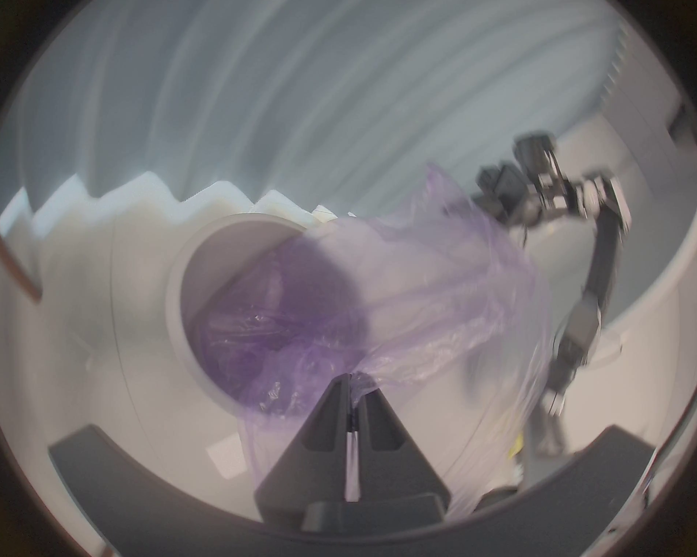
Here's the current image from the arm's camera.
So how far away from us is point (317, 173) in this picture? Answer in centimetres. 53.3 cm
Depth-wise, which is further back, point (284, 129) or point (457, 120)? Point (457, 120)
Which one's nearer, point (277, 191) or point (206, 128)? Point (206, 128)
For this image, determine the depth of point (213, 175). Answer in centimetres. 39.0 cm
